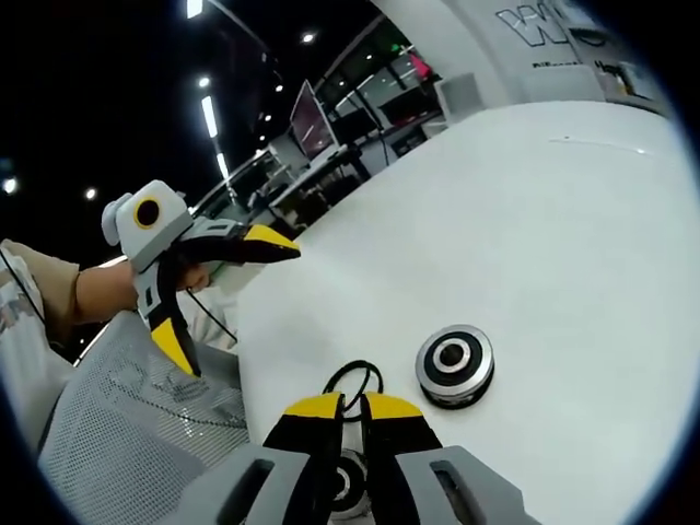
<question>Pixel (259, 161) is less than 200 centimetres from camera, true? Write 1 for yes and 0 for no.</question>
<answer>0</answer>
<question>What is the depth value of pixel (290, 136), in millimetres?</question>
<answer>3898 millimetres</answer>
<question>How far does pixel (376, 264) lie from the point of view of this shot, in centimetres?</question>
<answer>24.7 centimetres</answer>
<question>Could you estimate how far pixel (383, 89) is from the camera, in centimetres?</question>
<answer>261.4 centimetres</answer>
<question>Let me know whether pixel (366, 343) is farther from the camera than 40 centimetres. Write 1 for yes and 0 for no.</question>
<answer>0</answer>
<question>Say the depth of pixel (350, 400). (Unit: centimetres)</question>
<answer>13.8 centimetres</answer>
